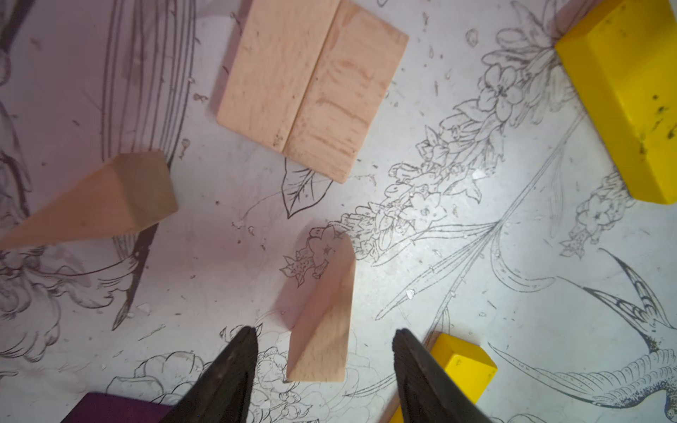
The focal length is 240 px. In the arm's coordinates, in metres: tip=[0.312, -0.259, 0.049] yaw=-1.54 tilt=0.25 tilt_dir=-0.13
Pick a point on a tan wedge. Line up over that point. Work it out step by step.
Tan wedge: at (322, 318)
Going straight down, the gripper lands at: (327, 326)
Offset right in the image ≈ -0.002 m
Offset up in the image ≈ 0.004 m
Image right, in the arm's axes = (cos(yaw), sin(yaw)) = (cos(-1.54), sin(-1.54)) = (0.031, -1.000)
Image up, in the arm's axes = (-sin(yaw), cos(yaw)) = (1.000, 0.031)
Move = offset right × image right + offset up × image up = -0.002 × (0.031, -1.000) + 0.004 × (1.000, 0.031) = (0.004, 0.002) m
New position = tip + move = (0.312, -0.259) + (0.004, 0.002) = (0.316, -0.257) m
Length of the move = √(0.004² + 0.002²) = 0.004 m
Lined up before moving (within 0.02 m)? 0.004 < 0.02, so yes
